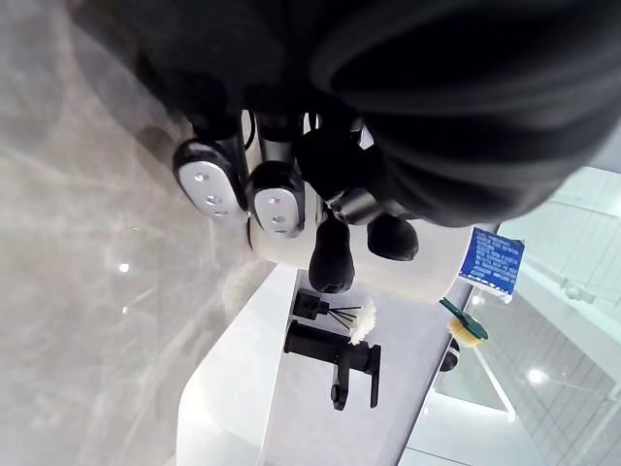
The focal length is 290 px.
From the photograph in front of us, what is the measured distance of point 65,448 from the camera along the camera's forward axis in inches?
3.30

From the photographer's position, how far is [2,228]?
2.14 inches

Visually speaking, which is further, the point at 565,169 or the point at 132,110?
the point at 132,110

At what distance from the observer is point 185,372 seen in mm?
136

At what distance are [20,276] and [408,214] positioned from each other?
86mm

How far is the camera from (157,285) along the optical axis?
10.1cm

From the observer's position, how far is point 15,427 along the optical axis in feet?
0.229

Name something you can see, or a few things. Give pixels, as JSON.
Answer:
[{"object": "faucet", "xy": [336, 355]}]

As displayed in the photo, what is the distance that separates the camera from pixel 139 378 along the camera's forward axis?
108mm

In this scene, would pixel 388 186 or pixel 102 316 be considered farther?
pixel 102 316

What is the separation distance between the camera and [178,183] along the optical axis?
0.298 ft

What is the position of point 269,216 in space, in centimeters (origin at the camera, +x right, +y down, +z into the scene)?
(-1.6, -0.9, 9.8)

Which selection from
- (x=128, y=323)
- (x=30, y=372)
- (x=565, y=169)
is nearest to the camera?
(x=565, y=169)

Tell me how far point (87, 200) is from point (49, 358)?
0.043m

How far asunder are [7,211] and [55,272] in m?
0.020

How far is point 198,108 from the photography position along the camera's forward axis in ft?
0.237

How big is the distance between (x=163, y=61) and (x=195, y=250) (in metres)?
0.075

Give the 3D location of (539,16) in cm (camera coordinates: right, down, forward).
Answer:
(2.8, -2.8, 3.6)
